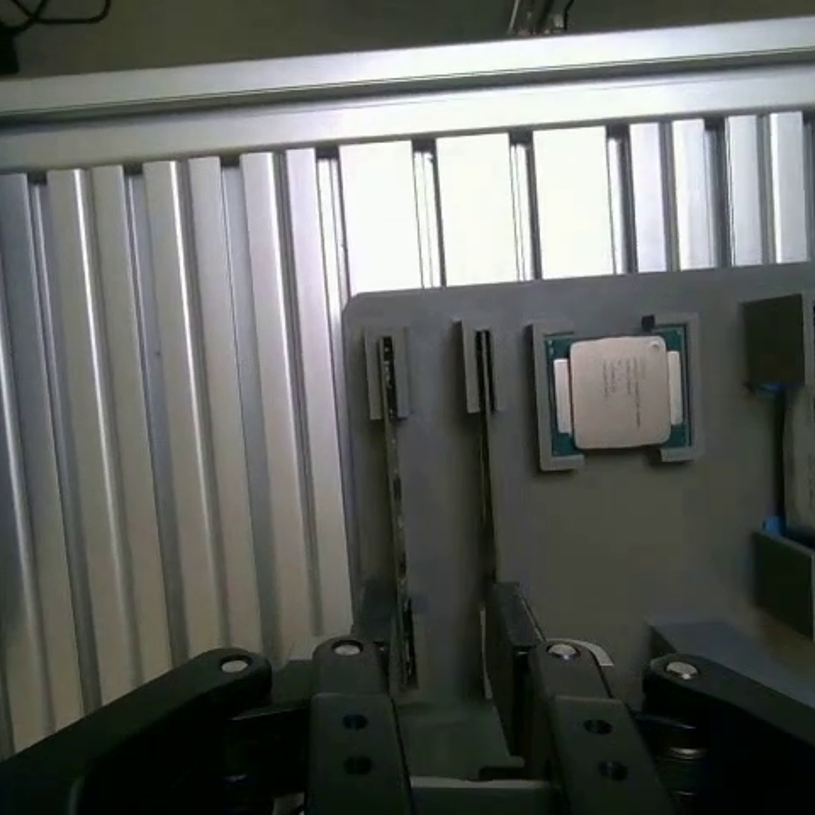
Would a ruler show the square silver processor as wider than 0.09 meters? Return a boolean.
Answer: false
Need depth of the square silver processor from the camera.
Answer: 0.255 meters
